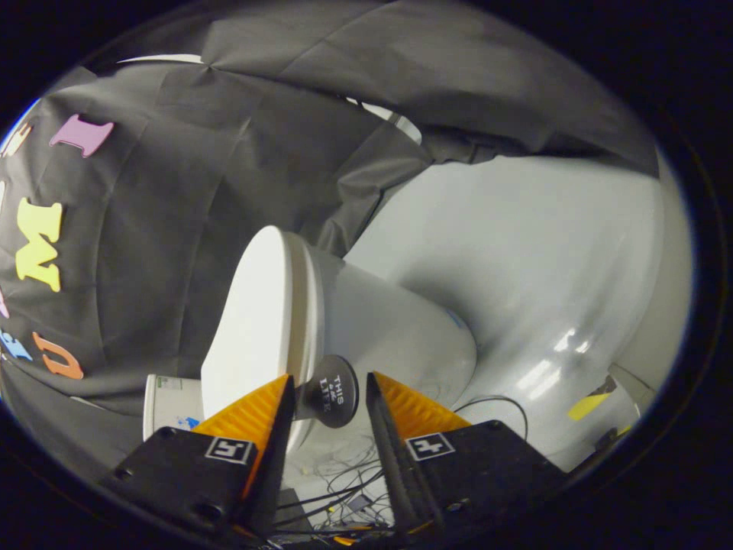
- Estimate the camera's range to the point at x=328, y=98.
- around 62.2cm
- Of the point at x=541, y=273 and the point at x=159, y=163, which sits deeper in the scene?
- the point at x=159, y=163
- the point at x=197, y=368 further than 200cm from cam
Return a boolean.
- false
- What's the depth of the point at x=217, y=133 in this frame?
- around 58.7cm
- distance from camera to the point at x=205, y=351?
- around 94.5cm
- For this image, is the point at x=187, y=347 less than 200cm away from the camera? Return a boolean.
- true
